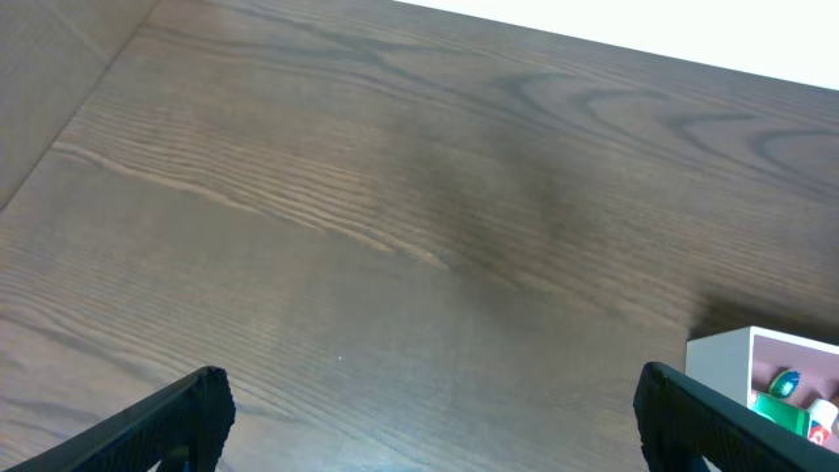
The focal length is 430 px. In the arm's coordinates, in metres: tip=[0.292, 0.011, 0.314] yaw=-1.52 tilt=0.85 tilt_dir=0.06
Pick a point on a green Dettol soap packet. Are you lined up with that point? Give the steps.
Green Dettol soap packet: pixel (770, 404)
Where the gripper would land if it went straight down: (424, 407)
Error right in the picture ≈ 0.293 m
Error up in the picture ≈ 0.002 m
Picture right, in the arm's axes = (cos(yaw), sin(yaw)) = (cos(-1.52), sin(-1.52)) = (0.051, -0.999)
Picture up, in the arm's axes = (-sin(yaw), cos(yaw)) = (0.999, 0.051)
Move = error right * picture right + error up * picture up = 0.293 * (0.051, -0.999) + 0.002 * (0.999, 0.051) = (0.017, -0.293) m
New position = tip + move = (0.292, 0.011) + (0.017, -0.293) = (0.309, -0.282) m
Distance to move = sqrt(0.017^2 + (-0.293)^2) = 0.293 m
Lined up (within 0.02 m)? 0.293 >= 0.02, so no
